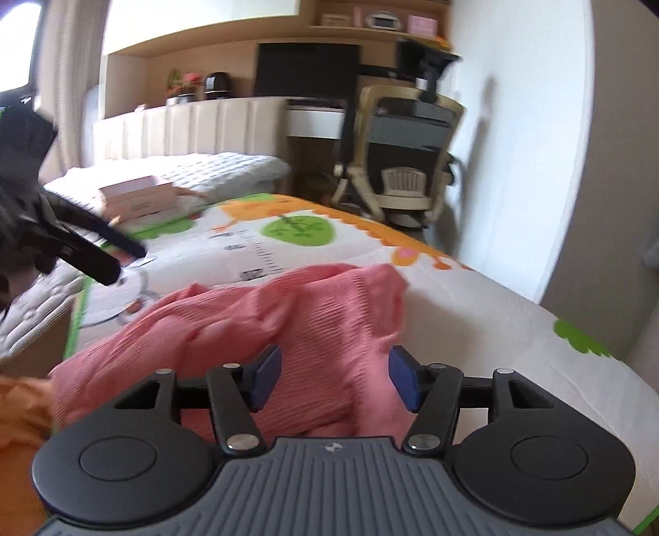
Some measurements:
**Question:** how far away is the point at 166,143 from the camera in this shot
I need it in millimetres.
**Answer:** 1526 millimetres

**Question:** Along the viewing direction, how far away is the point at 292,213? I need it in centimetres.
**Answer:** 65.5 centimetres

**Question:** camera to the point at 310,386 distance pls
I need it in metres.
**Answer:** 0.225 metres

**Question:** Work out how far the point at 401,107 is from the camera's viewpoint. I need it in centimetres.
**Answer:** 99.6 centimetres

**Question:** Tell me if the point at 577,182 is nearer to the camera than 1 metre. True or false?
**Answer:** True

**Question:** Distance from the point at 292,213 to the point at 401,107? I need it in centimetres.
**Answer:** 69.4 centimetres

